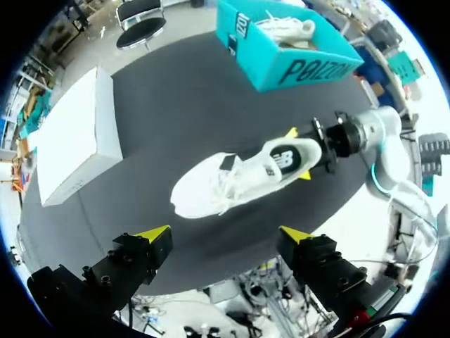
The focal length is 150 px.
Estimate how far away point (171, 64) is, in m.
0.317
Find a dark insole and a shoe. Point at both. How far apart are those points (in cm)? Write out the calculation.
Dark insole: at (286, 156), depth ≈ 29.2 cm
Shoe: at (227, 179), depth ≈ 23.8 cm
Difference in the image plane ≈ 13.2 cm
Depth difference = 29.2 - 23.8 = 5.4 cm
Distance = sqrt(difference in the image plane^2 + depth difference^2) = sqrt(13.2^2 + 5.4^2) = 14.3 cm
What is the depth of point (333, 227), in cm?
106.4
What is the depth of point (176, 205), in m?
0.257
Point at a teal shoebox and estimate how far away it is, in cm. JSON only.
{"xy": [272, 67], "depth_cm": 23.0}
